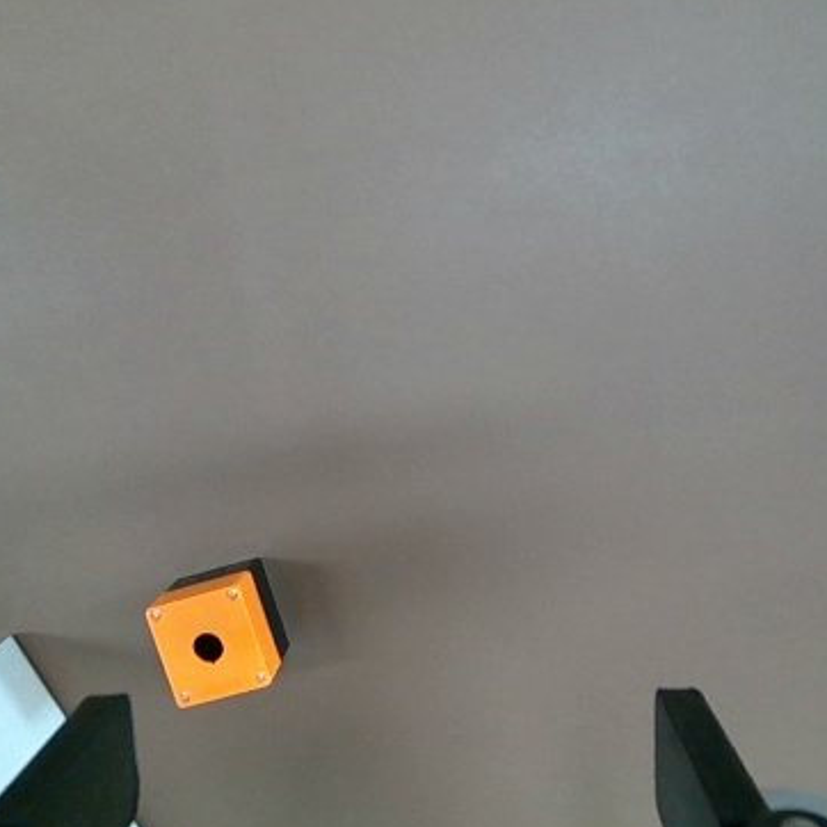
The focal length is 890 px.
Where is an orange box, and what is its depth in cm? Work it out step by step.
Pixel: (215, 627)
Opposite edges: (159, 653), (277, 616)
Apparent size = sqrt((277 - 159)^2 + (653 - 616)^2) = 124 px
Real size ≈ 8.6 cm
Distance from the camera = focal length * real size / apparent size = 890 * 8.6 / 124 = 61.7 cm
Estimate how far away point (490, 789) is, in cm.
70.2
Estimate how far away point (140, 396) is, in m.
0.67
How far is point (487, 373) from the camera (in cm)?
65.6
